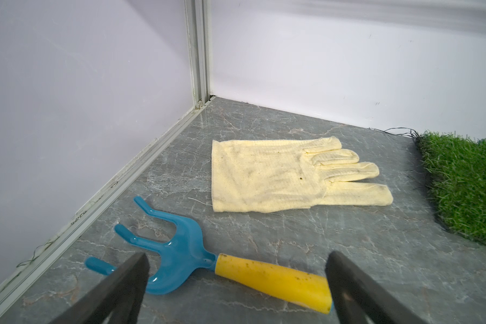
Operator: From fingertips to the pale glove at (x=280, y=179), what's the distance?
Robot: approx. 0.178 m
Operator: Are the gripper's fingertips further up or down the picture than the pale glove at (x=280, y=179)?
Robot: down
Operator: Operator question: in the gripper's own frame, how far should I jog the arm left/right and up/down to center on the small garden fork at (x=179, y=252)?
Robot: 0.052 m left / 0.069 m down
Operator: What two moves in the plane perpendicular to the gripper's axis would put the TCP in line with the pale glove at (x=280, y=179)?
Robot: 0.069 m right / 0.052 m down
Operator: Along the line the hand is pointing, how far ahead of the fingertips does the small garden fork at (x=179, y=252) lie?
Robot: approx. 0.059 m
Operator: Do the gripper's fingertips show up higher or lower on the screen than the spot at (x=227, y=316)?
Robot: higher
